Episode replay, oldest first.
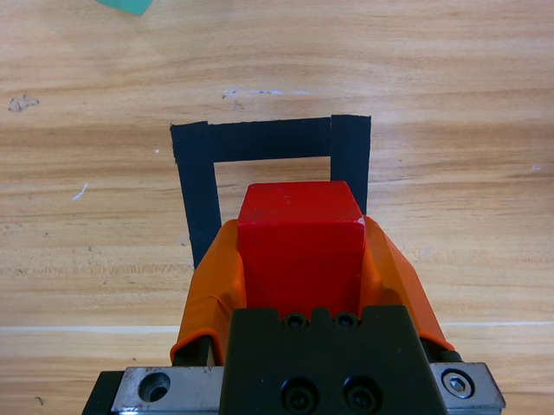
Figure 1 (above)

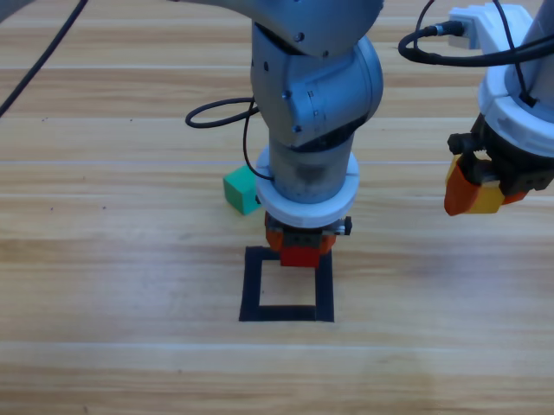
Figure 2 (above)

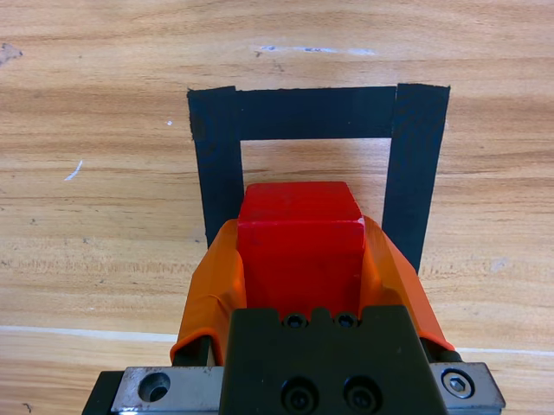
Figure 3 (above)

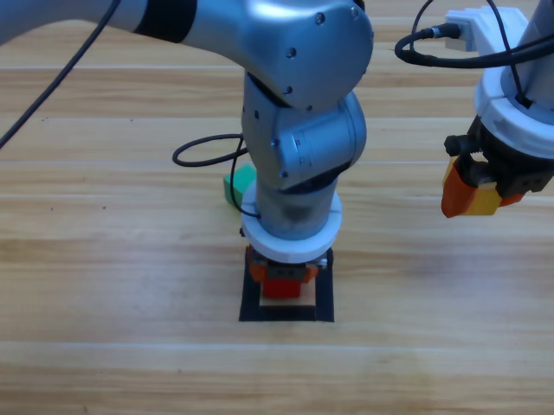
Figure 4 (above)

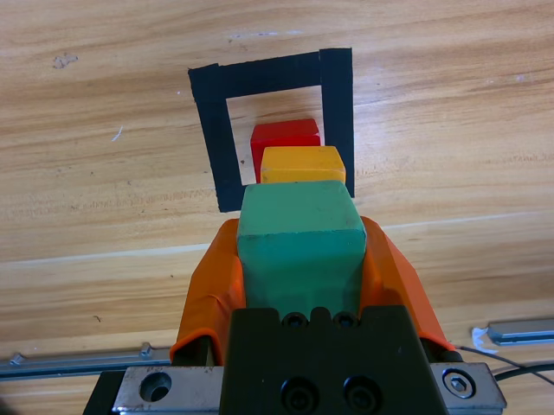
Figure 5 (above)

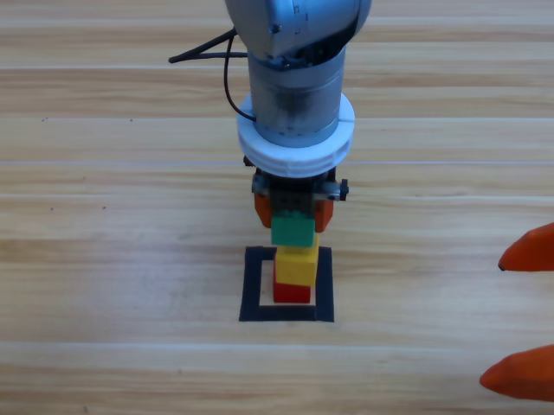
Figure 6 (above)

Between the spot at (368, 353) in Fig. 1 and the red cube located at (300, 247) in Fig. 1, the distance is 1.8 inches.
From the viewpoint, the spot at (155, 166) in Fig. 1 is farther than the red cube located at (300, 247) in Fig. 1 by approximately 3.0 inches.
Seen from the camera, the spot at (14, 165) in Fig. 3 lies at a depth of 6.2 inches.
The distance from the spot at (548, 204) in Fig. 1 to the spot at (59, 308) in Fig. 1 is 11.9 inches.
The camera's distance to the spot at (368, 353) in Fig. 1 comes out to 2.7 inches.
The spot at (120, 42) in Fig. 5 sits 8.1 inches from the camera.
